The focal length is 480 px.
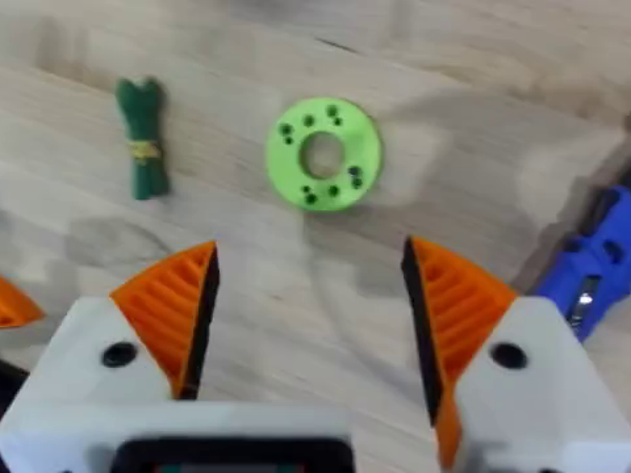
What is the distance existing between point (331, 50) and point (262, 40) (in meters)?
0.057

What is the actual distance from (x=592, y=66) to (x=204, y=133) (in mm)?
297

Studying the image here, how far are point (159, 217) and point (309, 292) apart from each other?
0.148m

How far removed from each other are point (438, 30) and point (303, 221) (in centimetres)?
17.8

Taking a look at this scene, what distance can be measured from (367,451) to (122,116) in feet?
1.167

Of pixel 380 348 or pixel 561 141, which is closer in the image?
pixel 561 141

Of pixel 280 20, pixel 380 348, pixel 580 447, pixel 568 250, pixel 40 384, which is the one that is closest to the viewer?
pixel 580 447

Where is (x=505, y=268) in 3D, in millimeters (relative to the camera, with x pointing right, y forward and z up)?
(148, 381, -25)

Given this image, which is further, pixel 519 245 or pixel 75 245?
pixel 75 245

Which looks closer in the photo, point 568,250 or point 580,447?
point 580,447

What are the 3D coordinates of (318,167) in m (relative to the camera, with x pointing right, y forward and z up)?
(0.002, 0.388, 0.056)

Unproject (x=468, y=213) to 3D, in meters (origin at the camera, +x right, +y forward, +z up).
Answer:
(0.118, 0.377, 0.018)

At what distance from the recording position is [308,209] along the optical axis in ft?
1.238

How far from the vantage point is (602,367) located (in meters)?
0.384

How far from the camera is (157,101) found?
396mm

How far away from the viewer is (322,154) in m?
0.385

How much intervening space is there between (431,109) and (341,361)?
8.71 inches

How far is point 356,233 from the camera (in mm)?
394

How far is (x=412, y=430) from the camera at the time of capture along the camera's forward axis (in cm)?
41.9

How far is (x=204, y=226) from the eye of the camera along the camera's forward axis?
414 mm

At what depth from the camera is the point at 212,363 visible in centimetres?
43.8

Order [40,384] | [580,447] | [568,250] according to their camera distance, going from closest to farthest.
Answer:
[580,447] → [40,384] → [568,250]

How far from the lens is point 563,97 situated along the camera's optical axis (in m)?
0.352
